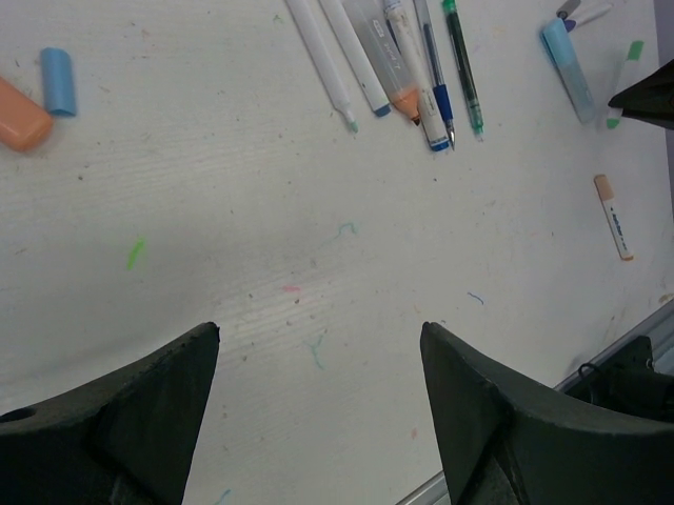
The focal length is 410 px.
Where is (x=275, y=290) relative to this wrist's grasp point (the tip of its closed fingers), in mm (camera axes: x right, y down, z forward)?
(-37, -1, 122)

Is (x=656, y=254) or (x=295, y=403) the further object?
(x=656, y=254)

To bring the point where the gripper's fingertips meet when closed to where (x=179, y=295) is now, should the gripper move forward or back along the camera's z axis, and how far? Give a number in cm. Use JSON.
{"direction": "forward", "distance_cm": 9.1}

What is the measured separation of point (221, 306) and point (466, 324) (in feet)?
0.72

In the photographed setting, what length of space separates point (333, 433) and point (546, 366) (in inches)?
10.38

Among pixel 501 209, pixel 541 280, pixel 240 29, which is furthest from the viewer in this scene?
pixel 541 280

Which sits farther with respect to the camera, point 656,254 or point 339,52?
point 656,254

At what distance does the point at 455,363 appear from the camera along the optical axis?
0.10m

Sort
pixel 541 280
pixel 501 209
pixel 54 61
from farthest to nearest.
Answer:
pixel 541 280 → pixel 501 209 → pixel 54 61

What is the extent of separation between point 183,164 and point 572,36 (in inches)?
17.64

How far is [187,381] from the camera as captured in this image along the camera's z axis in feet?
0.38

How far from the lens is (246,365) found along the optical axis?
0.857ft

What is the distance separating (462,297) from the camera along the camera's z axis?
36.5 cm

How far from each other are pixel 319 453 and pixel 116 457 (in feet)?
0.78

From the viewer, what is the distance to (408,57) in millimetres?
311

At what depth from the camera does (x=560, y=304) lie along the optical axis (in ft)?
1.47

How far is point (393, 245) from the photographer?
1.056ft

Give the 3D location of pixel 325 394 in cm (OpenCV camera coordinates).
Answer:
(-1.3, 9.9, 29.2)

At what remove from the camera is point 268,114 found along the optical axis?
265mm

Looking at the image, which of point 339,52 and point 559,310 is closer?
point 339,52

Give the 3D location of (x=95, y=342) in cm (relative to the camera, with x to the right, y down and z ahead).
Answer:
(-13.2, 4.6, 21.6)

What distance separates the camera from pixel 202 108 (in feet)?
0.80

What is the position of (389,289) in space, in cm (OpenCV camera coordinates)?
(3.5, 2.6, 32.1)

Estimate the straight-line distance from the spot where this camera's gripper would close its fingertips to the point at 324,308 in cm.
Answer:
14.3

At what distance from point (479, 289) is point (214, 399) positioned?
0.25 m

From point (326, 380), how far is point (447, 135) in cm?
21.3

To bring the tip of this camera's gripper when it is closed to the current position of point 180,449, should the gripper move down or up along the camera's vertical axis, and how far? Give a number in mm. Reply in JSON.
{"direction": "down", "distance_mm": 28}
